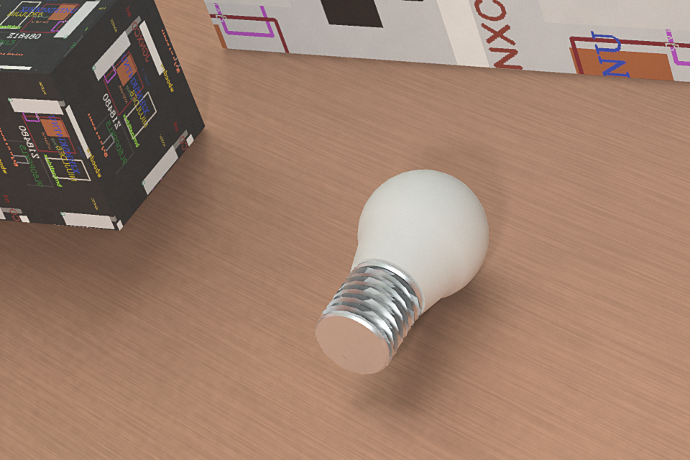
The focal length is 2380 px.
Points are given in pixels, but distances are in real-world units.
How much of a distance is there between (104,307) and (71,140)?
61mm

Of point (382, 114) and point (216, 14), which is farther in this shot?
point (216, 14)

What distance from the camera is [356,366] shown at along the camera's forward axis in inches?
28.77

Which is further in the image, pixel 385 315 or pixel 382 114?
pixel 382 114

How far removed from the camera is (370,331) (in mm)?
717

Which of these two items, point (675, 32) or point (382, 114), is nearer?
point (675, 32)

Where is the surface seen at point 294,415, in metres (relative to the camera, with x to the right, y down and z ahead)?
(-0.016, 0.058, 0.741)

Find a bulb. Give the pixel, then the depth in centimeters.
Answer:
[402, 266], 73.3 centimeters

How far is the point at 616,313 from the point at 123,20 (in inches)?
8.75

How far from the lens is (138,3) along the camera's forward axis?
0.85 m

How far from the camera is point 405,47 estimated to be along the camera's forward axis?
882 mm

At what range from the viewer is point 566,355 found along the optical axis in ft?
2.38

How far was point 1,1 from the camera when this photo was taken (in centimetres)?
86.8

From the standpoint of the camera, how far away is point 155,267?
2.721ft

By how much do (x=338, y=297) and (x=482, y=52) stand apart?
16.7 centimetres

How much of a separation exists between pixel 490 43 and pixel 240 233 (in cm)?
11.6

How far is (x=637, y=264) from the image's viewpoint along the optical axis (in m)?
0.75

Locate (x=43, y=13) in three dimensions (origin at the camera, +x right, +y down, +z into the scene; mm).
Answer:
(-108, -77, 850)
